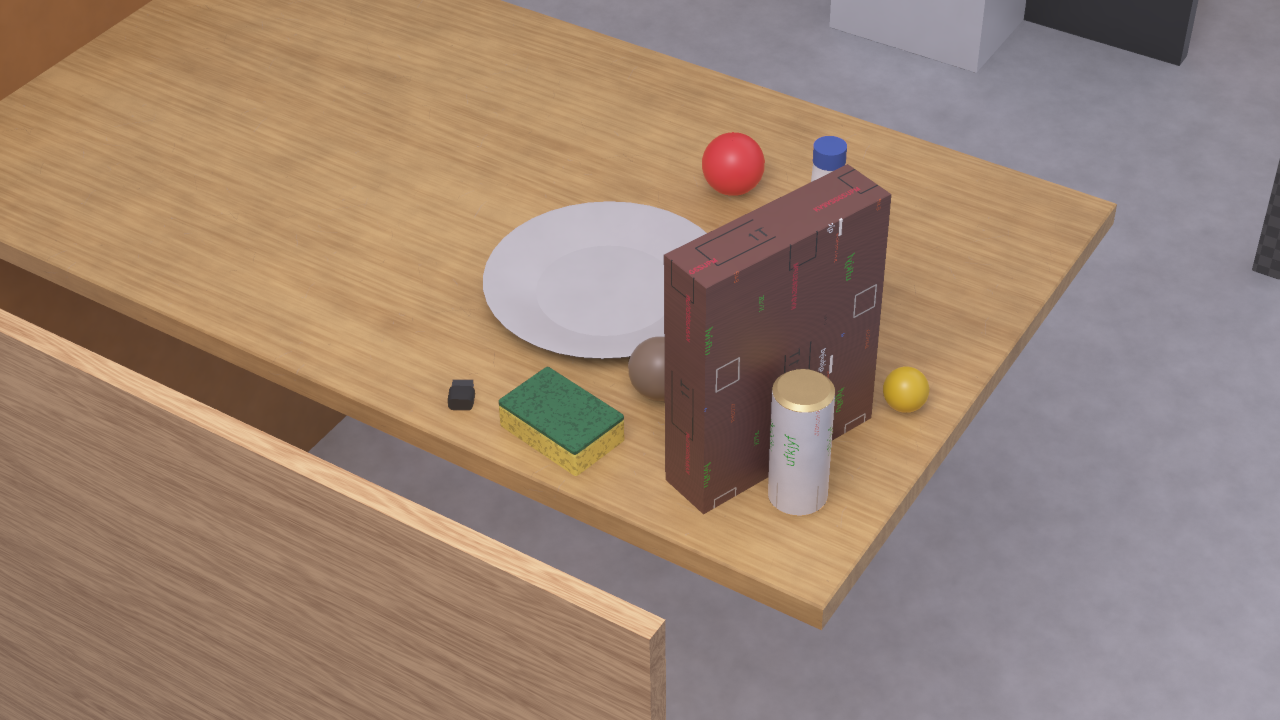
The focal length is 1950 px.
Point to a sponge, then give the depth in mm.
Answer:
(561, 420), 1767 mm

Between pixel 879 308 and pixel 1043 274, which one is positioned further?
pixel 1043 274

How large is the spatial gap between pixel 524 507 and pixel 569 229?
1008 millimetres

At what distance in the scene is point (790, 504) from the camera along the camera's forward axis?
1.707 meters

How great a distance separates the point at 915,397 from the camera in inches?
70.47

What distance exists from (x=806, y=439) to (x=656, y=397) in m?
0.203

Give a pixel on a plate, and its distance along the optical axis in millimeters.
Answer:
[586, 277], 1965 millimeters

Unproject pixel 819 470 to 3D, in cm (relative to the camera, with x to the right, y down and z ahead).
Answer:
(15.5, 9.5, 168.4)

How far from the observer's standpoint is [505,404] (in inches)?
70.24

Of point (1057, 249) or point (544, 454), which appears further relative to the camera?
point (1057, 249)

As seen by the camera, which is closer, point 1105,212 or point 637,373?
point 637,373

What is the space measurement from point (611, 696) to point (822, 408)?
0.385m

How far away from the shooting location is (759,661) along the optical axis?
2.719 m

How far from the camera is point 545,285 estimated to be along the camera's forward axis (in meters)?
1.957

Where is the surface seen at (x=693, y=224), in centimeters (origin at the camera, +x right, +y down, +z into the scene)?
(5.5, -13.9, 200.0)

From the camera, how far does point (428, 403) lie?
1836 millimetres

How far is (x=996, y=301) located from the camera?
193.5 centimetres

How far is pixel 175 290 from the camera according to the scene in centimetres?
196.5

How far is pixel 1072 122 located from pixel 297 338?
7.066ft
